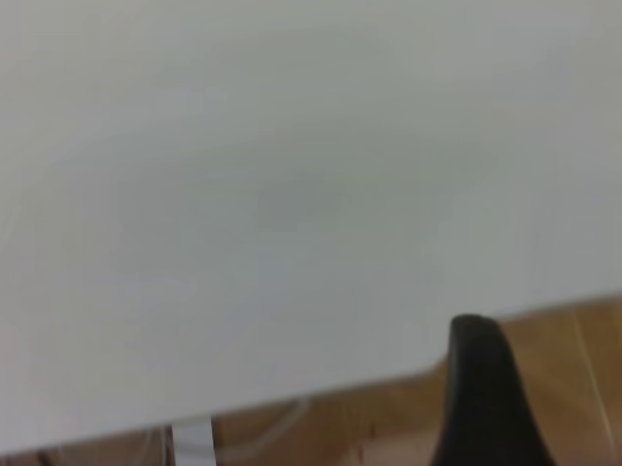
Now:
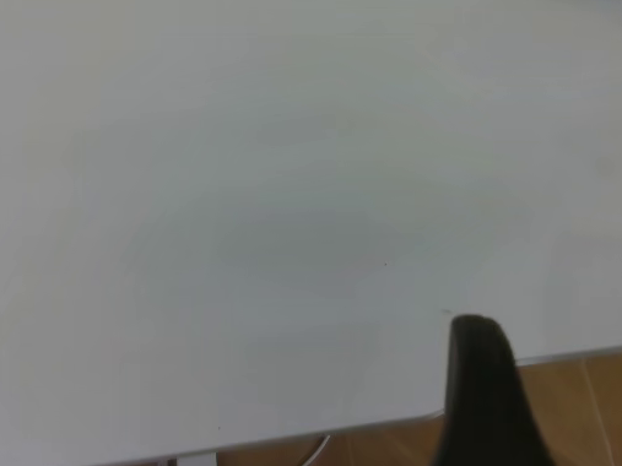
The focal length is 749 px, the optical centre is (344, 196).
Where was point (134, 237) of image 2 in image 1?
[116, 205]
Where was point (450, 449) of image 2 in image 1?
on the gripper
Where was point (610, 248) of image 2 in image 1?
[595, 198]
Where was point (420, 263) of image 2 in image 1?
[406, 220]
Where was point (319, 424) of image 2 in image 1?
[311, 384]
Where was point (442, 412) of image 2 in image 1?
[432, 368]
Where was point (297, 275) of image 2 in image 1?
[283, 238]
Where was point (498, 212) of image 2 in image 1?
[483, 167]
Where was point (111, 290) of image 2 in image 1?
[95, 259]
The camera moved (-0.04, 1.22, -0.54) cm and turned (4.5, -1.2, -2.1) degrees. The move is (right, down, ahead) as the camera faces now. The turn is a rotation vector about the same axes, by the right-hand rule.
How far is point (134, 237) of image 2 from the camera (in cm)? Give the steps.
In image 1: (116, 205)
Lens distortion: small
With the camera's turn undone = (116, 205) rotated by (-4.5, 1.2, 2.1) degrees = (131, 256)
Disparity in y = 256 - 237 = 19 px
Pixels from centre = 256 - 196 = 60 px
Depth = (focal length × move down - pixels from centre × move ahead) / disparity = (749 × 1.22 - 60 × (-0.54)) / 19 = (913.78 - (-32.4)) / 19 = 946.18 / 19 = 49.8 cm
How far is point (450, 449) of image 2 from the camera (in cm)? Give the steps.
In image 1: it moves with the camera, so can't triangulate
Depth ≈ 8.9 cm
